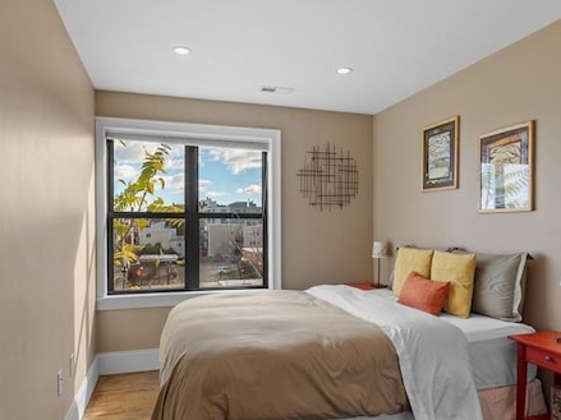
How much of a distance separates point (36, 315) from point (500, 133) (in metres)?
3.04

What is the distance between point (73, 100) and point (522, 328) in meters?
3.32

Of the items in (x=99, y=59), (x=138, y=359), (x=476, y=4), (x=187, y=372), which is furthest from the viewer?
(x=138, y=359)

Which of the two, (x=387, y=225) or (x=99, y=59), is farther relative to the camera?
(x=387, y=225)

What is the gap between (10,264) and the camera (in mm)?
1892

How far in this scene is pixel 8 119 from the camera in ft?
6.14

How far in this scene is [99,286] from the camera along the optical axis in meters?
4.22

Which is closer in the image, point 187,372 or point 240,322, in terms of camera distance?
point 187,372

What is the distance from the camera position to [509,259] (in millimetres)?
2810

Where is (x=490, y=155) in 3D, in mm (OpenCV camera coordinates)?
(1525, -399, 3164)

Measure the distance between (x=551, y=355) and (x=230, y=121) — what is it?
11.3 ft

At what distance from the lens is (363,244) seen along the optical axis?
16.0 feet

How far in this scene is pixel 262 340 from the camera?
226 centimetres

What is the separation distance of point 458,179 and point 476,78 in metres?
0.78

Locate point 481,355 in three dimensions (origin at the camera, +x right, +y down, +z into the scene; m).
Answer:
(1.15, 0.83, 2.46)

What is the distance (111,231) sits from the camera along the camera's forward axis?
442 cm

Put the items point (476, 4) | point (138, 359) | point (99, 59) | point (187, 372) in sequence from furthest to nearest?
point (138, 359), point (99, 59), point (476, 4), point (187, 372)

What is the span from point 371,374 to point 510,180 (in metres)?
1.71

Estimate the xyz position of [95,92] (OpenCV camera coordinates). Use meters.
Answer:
(-1.68, -1.07, 4.25)

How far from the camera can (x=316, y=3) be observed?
2536mm

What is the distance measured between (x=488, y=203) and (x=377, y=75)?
138 centimetres

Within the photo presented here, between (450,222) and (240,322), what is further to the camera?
(450,222)

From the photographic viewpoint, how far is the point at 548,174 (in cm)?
267
